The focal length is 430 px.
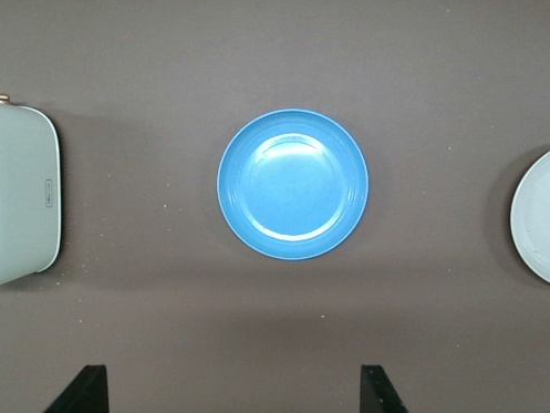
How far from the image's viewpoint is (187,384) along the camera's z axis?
0.62 metres

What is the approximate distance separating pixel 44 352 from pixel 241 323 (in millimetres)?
302

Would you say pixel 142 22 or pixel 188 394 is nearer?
pixel 142 22

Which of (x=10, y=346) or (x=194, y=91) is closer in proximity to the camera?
(x=194, y=91)

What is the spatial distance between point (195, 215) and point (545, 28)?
1.717ft

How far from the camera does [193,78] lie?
585 millimetres

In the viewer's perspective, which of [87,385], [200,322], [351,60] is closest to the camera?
[87,385]

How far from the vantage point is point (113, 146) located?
0.60 meters

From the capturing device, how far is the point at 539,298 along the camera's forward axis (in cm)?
59.2

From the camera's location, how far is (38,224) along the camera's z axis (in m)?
0.54

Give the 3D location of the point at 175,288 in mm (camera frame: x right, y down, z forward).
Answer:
(-143, 118, 611)

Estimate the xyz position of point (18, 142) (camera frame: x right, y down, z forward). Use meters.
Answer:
(-0.306, -0.076, 0.499)

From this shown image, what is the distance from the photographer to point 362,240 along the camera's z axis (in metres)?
0.59

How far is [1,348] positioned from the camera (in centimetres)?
62.8

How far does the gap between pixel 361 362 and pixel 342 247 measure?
0.17 meters

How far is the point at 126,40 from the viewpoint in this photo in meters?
0.58

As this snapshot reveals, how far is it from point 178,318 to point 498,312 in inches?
17.67

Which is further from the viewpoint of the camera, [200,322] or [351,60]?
[200,322]

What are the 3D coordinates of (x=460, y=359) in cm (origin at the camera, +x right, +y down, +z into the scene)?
(26.1, 21.5, 60.4)

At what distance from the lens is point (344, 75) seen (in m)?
0.58

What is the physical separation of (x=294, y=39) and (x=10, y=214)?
0.42 meters

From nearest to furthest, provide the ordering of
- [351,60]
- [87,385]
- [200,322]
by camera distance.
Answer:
1. [87,385]
2. [351,60]
3. [200,322]

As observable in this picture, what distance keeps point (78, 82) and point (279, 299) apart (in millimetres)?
415
